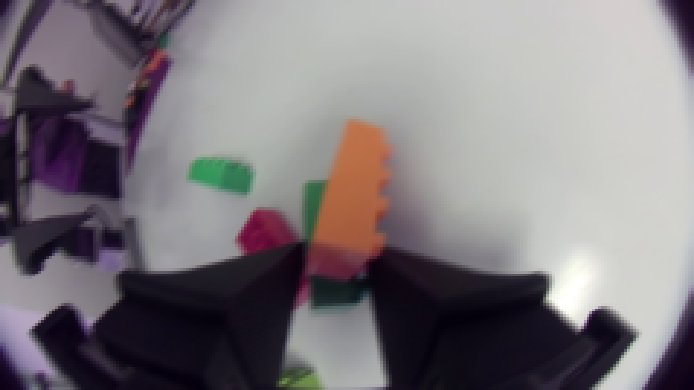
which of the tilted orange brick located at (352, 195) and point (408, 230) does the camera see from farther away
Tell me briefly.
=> Point (408, 230), I'd say.
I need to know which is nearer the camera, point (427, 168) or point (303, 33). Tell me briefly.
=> That's point (427, 168).
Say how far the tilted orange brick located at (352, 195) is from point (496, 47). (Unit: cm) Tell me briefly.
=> Just about 13 cm.
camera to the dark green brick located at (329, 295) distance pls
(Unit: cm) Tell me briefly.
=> It's 11 cm away.
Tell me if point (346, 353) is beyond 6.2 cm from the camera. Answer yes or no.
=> Yes.
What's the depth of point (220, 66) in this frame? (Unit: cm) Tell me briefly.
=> Roughly 28 cm from the viewpoint.
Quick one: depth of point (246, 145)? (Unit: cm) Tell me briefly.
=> Somewhere near 21 cm.
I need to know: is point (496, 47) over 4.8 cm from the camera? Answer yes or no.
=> Yes.
